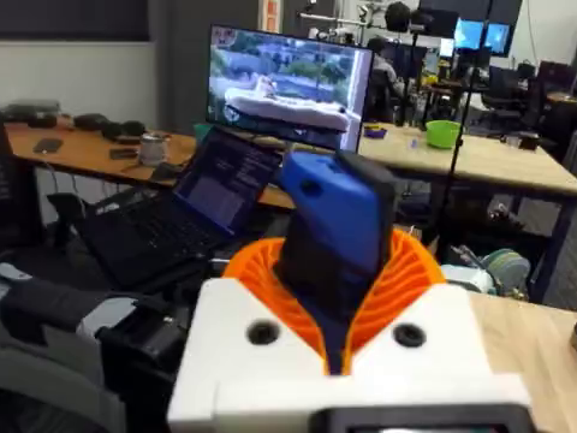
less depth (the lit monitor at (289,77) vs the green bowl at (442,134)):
the lit monitor
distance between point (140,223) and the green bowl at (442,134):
2.00 meters
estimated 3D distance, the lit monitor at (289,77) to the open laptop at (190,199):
0.71 meters
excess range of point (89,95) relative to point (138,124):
0.84 meters
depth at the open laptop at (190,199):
1.09 meters
